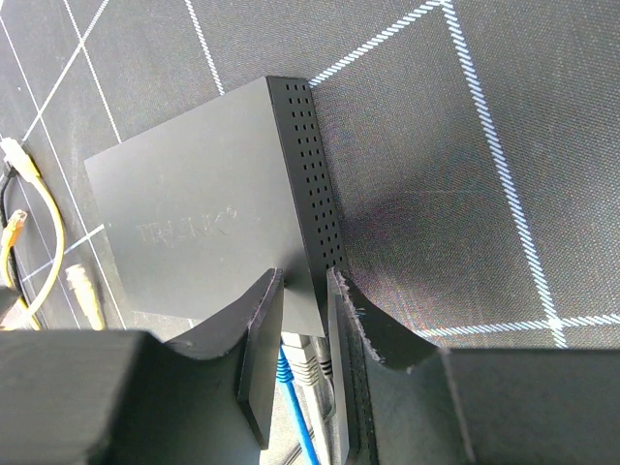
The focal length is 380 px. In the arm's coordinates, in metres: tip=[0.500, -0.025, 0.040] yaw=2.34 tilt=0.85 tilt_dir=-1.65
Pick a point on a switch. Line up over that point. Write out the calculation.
Switch: at (204, 223)
Where the gripper would land: (304, 277)
Gap right in the image ~ -0.053 m
Gap up in the image ~ 0.014 m
Image right, in the arm's axes = (cos(yaw), sin(yaw)) = (cos(2.34), sin(2.34)) = (-0.696, 0.718)
Image up, in the arm's axes = (-sin(yaw), cos(yaw)) = (-0.718, -0.696)
Move = gap right * image right + gap up * image up = -0.053 * (-0.696, 0.718) + 0.014 * (-0.718, -0.696) = (0.027, -0.048) m
Target = tip + move = (0.500, -0.025) + (0.027, -0.048) = (0.527, -0.073) m
Length of the move = sqrt(0.027**2 + (-0.048)**2) = 0.055 m
Lined up to begin with (within 0.02 m)? 0.055 >= 0.02, so no
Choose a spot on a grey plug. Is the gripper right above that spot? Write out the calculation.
Grey plug: at (312, 354)
Where the gripper would land: (304, 277)
Gap right in the image ~ -0.004 m
Gap up in the image ~ -0.042 m
Image right, in the arm's axes = (cos(yaw), sin(yaw)) = (cos(2.34), sin(2.34)) = (-0.696, 0.718)
Image up, in the arm's axes = (-sin(yaw), cos(yaw)) = (-0.718, -0.696)
Move = gap right * image right + gap up * image up = -0.004 * (-0.696, 0.718) + (-0.042) * (-0.718, -0.696) = (0.033, 0.026) m
Target = tip + move = (0.500, -0.025) + (0.033, 0.026) = (0.533, 0.001) m
Length of the move = sqrt(0.033**2 + 0.026**2) = 0.042 m
Lined up (within 0.02 m)? 0.042 >= 0.02, so no
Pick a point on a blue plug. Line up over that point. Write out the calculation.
Blue plug: at (286, 363)
Where the gripper would land: (304, 277)
Gap right in the image ~ -0.017 m
Gap up in the image ~ -0.050 m
Image right, in the arm's axes = (cos(yaw), sin(yaw)) = (cos(2.34), sin(2.34)) = (-0.696, 0.718)
Image up, in the arm's axes = (-sin(yaw), cos(yaw)) = (-0.718, -0.696)
Move = gap right * image right + gap up * image up = -0.017 * (-0.696, 0.718) + (-0.050) * (-0.718, -0.696) = (0.048, 0.023) m
Target = tip + move = (0.500, -0.025) + (0.048, 0.023) = (0.548, -0.002) m
Length of the move = sqrt(0.048**2 + 0.023**2) = 0.053 m
Lined up to begin with (within 0.02 m)? 0.053 >= 0.02, so no
